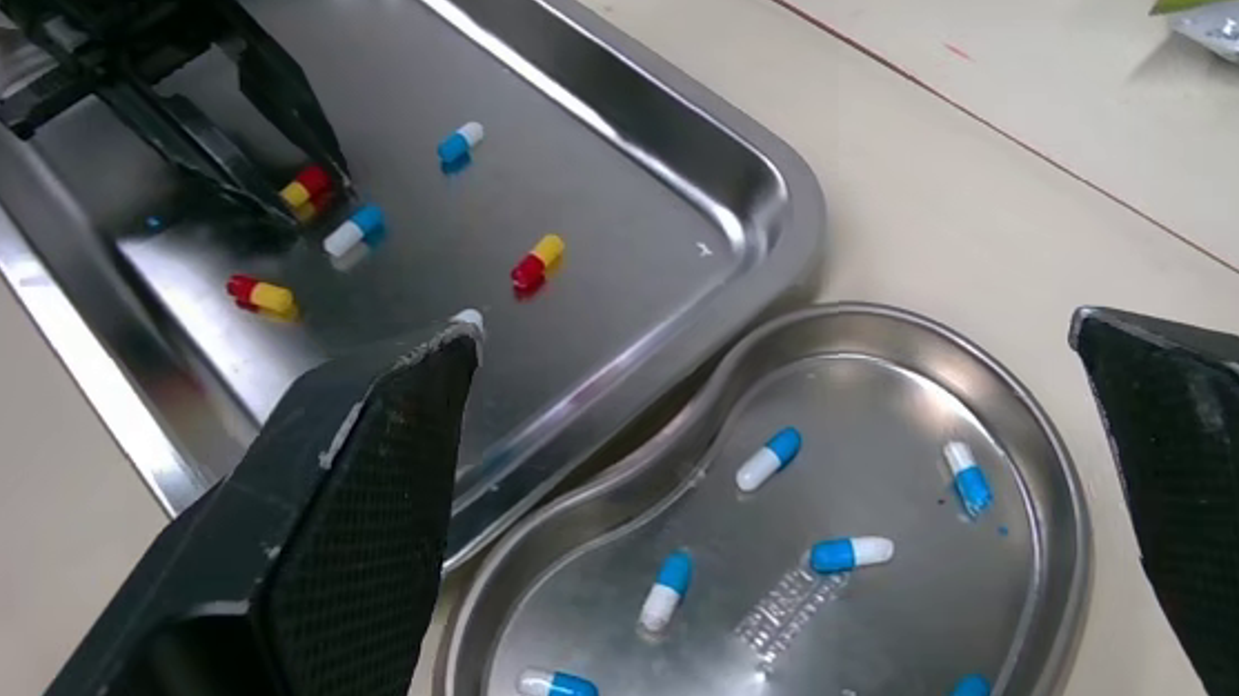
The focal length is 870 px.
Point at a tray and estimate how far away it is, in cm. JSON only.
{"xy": [788, 681], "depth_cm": 20.9}
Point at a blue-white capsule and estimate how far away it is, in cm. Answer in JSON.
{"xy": [668, 588], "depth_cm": 21.8}
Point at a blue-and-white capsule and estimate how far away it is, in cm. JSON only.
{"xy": [566, 692], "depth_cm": 19.8}
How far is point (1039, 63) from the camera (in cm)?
36.9
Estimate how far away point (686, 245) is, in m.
0.297
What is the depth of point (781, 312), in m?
0.270
